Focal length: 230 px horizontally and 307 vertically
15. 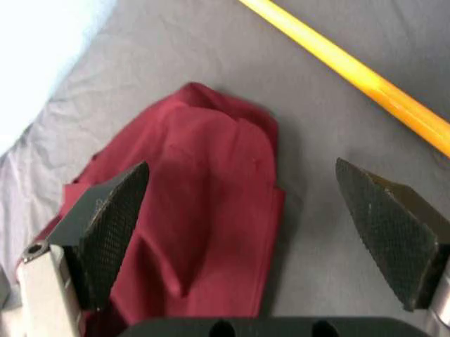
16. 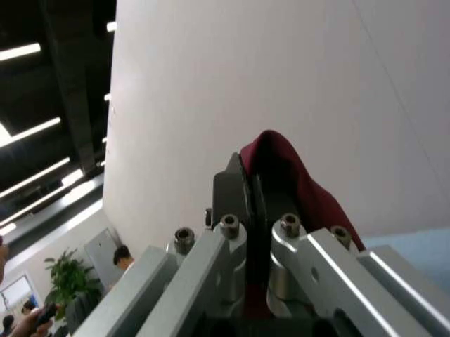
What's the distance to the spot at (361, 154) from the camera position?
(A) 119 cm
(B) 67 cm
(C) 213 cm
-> (B)
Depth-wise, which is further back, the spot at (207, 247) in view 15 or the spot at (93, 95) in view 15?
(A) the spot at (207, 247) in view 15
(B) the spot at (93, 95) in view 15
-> (B)
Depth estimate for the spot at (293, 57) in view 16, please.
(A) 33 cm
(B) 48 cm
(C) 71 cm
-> (C)
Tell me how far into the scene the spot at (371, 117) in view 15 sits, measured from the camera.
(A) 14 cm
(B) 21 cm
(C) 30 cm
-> (A)
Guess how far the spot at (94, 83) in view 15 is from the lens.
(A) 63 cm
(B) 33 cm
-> (B)
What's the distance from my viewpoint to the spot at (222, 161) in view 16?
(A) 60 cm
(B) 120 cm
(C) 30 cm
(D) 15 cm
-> (B)
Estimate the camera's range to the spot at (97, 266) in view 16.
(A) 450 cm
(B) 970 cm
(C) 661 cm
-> (A)
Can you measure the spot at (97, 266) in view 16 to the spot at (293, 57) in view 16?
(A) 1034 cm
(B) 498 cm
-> (B)
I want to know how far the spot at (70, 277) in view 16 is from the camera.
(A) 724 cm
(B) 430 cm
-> (B)
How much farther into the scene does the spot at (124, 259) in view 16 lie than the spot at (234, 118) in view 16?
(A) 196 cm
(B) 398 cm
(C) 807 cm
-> (A)
